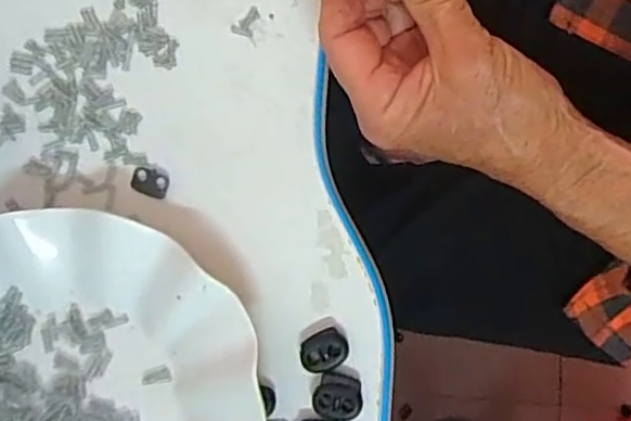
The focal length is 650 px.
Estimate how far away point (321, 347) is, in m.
0.28
